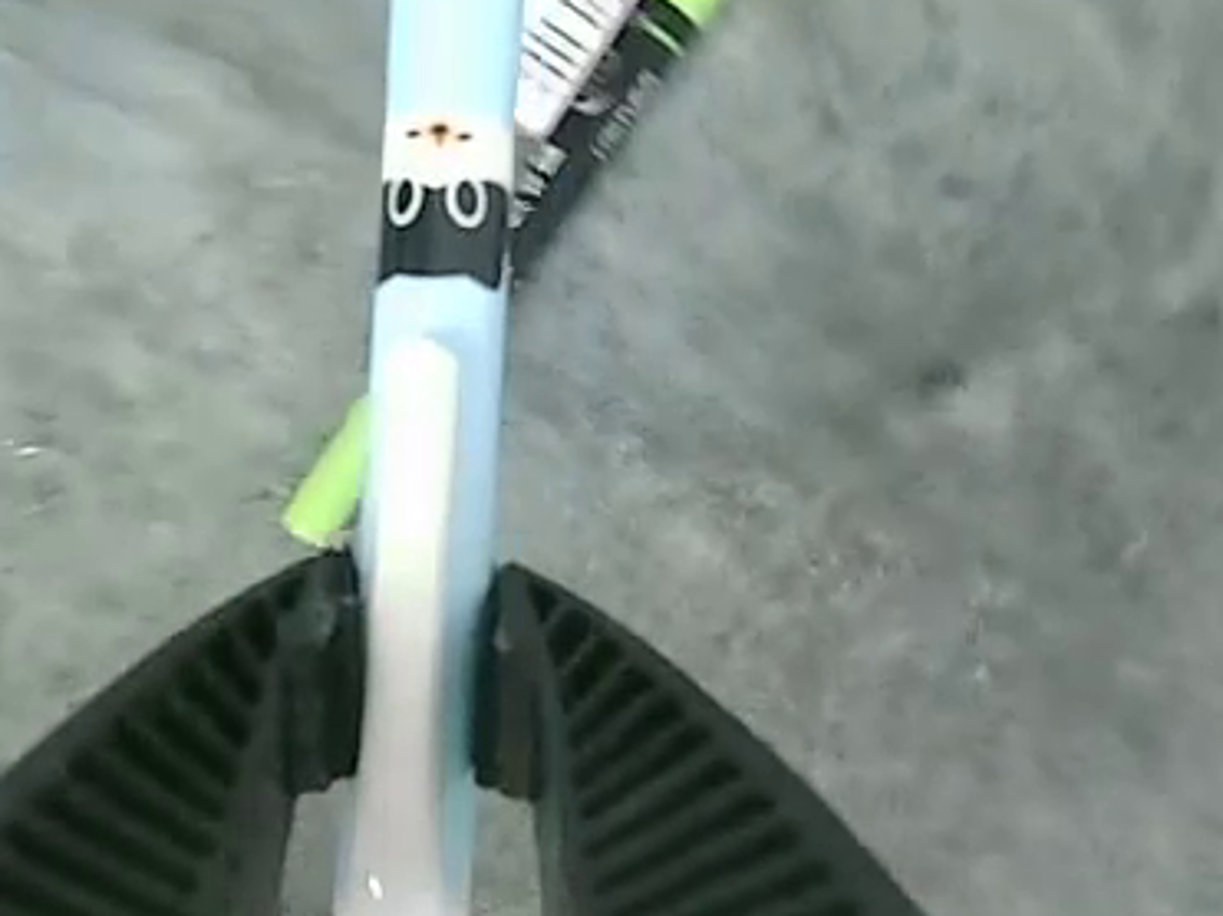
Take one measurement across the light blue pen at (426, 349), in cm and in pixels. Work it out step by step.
Actual span ≈ 1.2 cm
Endpoints: (371, 347), (503, 354)
Apparent span = √((503 - 371)² + (354 - 347)²) = 132 px
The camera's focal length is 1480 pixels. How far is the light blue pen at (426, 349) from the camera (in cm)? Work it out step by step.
Distance = focal length × actual span / apparent span = 1480 × 1.2 / 132 = 13.5 cm
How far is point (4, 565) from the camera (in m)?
0.237
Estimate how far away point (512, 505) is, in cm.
24.2
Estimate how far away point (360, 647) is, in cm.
13.2
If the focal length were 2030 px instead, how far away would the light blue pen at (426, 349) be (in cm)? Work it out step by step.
Distance = focal length × actual span / apparent span = 2030 × 1.2 / 132 = 18.5 cm
